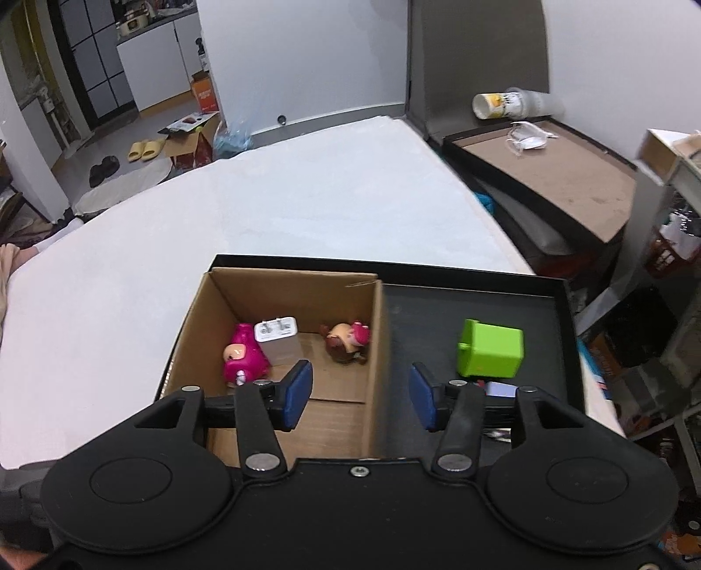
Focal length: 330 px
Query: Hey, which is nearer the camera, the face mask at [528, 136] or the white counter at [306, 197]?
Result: the white counter
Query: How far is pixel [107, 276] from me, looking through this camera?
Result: 392 millimetres
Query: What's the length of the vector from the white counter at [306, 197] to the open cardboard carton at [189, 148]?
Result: 1081 millimetres
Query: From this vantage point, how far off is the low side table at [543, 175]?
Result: 493 millimetres
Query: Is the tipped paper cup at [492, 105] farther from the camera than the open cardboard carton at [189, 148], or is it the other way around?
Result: the open cardboard carton
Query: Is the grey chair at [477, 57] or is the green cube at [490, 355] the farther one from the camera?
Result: the grey chair
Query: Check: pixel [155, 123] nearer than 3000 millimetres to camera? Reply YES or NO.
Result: YES
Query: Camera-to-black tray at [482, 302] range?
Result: 323 millimetres
